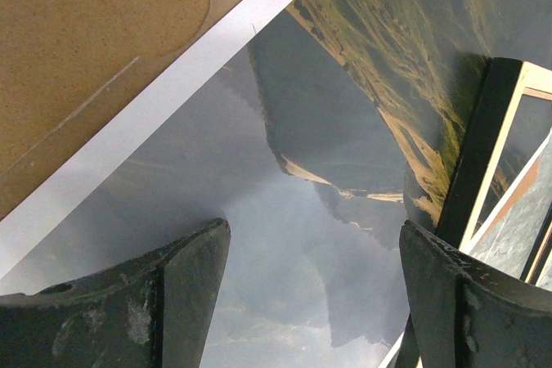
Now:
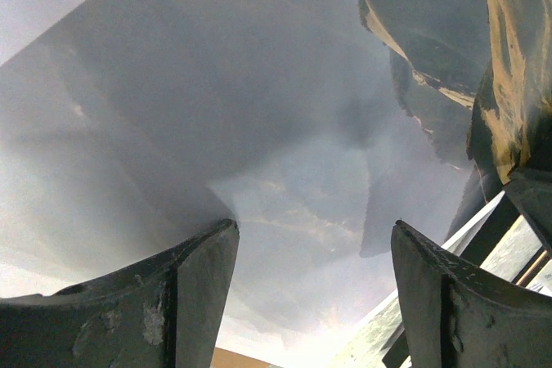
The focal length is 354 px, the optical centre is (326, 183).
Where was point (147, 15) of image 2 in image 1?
[107, 218]
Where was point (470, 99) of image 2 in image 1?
[399, 195]
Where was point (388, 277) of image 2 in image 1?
[368, 358]
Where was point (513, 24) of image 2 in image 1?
[418, 133]
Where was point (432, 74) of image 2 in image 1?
[356, 187]
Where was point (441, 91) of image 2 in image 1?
[369, 197]
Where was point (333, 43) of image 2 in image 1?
[262, 192]
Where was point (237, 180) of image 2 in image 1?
hidden
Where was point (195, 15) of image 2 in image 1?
[144, 207]
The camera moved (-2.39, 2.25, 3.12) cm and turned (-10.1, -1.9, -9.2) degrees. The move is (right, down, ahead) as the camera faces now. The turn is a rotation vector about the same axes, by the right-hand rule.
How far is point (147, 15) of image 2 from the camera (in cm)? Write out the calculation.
Same point in image 1: (107, 218)
Lens distortion: small
Without the rotation = (107, 218) rotated by (10.1, 1.9, 9.2) degrees = (124, 121)
Parallax in y = 121 - 15 = 106 px
Pixels from centre = 121 - 183 = -62 px
Depth = (focal length × move down - pixels from centre × move ahead) / parallax = (354 × 2.25 - (-62) × 3.12) / 106 = (796.5 - (-193.44)) / 106 = 989.94 / 106 = 9.3 cm
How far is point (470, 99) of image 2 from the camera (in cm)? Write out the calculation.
Same point in image 1: (399, 195)
Lens distortion: small
Without the rotation = (399, 195) rotated by (10.1, 1.9, 9.2) degrees = (414, 145)
Parallax in x = 414 - 470 = -56 px
Pixels from centre = 414 - 326 = 88 px
Depth = (focal length × move right - pixels from centre × move ahead) / parallax = (354 × (-2.39) - 88 × 3.12) / (-56) = (-846.06 - 274.56) / (-56) = -1120.62 / (-56) = 20.0 cm
